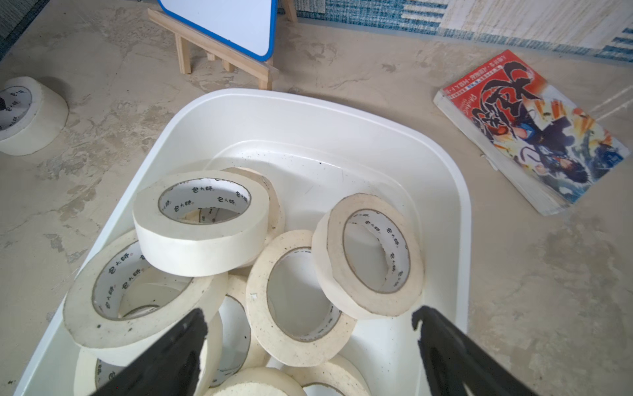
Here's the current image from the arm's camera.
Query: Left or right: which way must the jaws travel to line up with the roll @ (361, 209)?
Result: right
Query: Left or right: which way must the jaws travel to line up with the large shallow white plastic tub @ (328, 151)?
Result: right
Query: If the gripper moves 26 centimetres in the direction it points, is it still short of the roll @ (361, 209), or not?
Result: no
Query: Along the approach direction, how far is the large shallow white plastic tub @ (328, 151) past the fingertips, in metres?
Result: 0.246 metres
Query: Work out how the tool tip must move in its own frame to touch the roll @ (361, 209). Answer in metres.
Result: 0.052 metres to the right, 0.034 metres down, 0.150 metres forward
